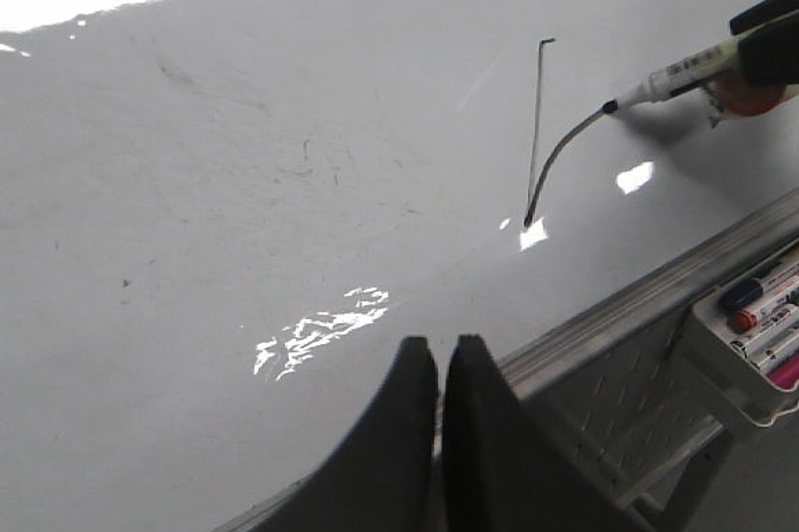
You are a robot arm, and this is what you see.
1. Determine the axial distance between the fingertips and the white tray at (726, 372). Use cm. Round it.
That'd be 31 centimeters.
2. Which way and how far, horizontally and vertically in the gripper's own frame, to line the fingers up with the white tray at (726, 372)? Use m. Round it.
The gripper should go 0.20 meters to the right and 0.22 meters down.
